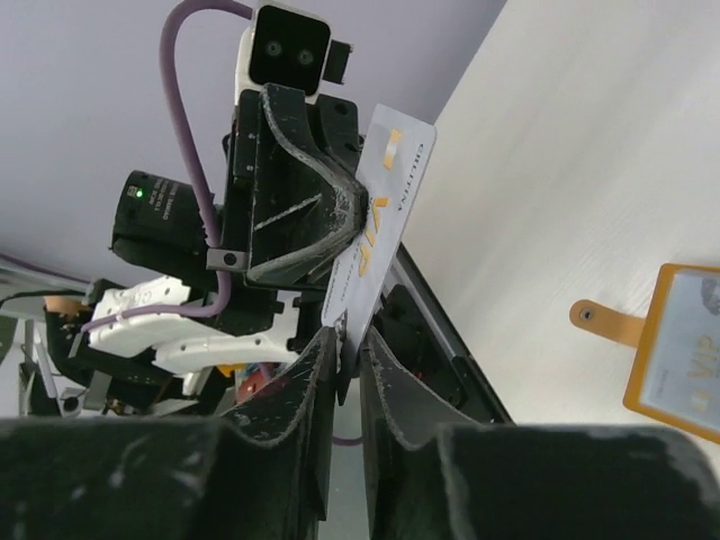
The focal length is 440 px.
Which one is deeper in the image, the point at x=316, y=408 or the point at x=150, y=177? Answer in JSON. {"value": "point at x=150, y=177"}
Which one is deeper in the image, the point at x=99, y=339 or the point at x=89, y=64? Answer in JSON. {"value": "point at x=89, y=64"}
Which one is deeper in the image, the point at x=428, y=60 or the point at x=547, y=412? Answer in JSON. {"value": "point at x=428, y=60"}
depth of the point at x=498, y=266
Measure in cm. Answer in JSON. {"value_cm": 44.6}
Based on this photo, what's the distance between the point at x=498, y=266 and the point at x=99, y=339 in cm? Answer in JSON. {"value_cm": 41.5}
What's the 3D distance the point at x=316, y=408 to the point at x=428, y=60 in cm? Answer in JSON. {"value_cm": 67.0}
